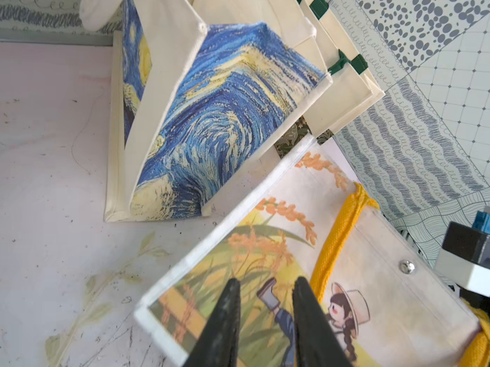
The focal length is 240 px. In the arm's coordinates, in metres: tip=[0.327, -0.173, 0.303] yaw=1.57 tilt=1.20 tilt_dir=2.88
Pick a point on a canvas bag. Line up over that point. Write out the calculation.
Canvas bag: at (410, 330)
Spot straight below the gripper: (133, 333)
Offset right in the picture ≈ 0.199 m
Offset up in the picture ≈ -0.003 m
Picture right, in the arm's axes = (cos(yaw), sin(yaw)) = (cos(1.57), sin(1.57)) = (0.001, 1.000)
Picture up, in the arm's axes = (-sin(yaw), cos(yaw)) = (-1.000, 0.001)
Move = offset right · picture right + offset up · picture up = 0.199 · (0.001, 1.000) + (-0.003) · (-1.000, 0.001) = (0.003, 0.199) m
Target = tip + move = (0.327, -0.173) + (0.003, 0.199) = (0.330, 0.026) m
Length of the move = √(0.003² + 0.199²) = 0.199 m
Lined up to begin with (within 0.02 m)? 0.199 ≥ 0.02, so no
